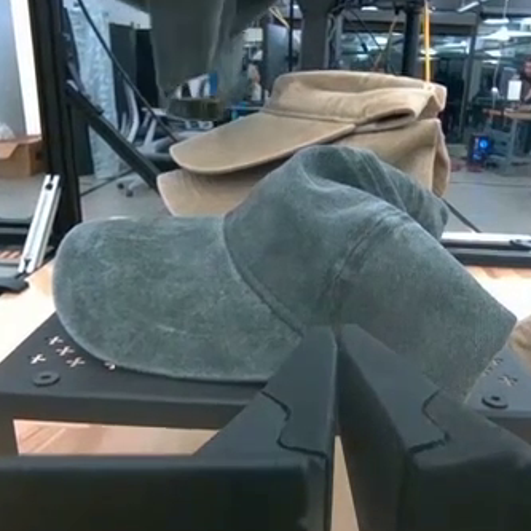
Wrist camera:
Input: Check whether the end effector's approach axis comes within 0.47 inches of the tan hat located at <318, 114>. Return a boolean.
Output: False
Input: What's the z-distance of the tan hat located at <318, 114> from the camera? (Unit: inches)
Output: 13.5 inches.
